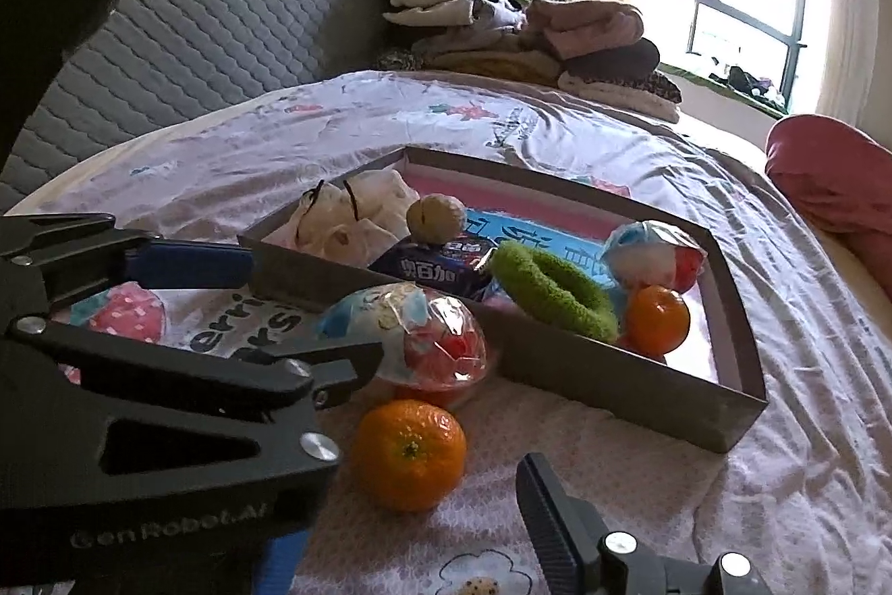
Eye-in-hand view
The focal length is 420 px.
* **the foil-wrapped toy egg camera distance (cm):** 14.7
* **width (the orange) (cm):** 3.8
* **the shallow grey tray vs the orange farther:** shallow grey tray
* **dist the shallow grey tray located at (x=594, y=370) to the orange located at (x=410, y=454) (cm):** 9.3
